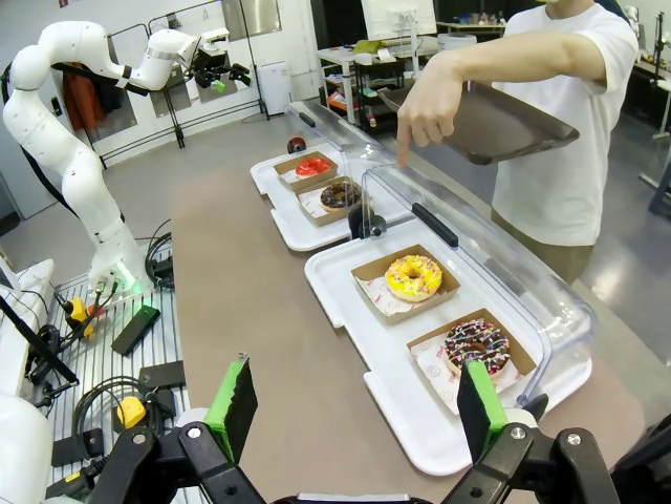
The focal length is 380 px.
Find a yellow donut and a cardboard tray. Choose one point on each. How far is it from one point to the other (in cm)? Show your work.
Yellow donut: at (413, 277), depth ≈ 65.2 cm
Cardboard tray: at (329, 217), depth ≈ 81.3 cm
Gap in the image plane ≈ 19.0 cm
Depth gap = 81.3 − 65.2 = 16.1 cm
Distance = √(gap in the image plane² + depth gap²) = √(19.0² + 16.1²) = 24.9 cm
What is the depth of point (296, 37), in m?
3.824
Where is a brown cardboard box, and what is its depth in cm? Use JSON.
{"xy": [373, 270], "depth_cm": 68.5}
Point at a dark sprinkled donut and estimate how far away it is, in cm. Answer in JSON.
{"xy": [476, 340], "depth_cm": 51.4}
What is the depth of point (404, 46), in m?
3.046
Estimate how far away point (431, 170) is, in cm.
273.4
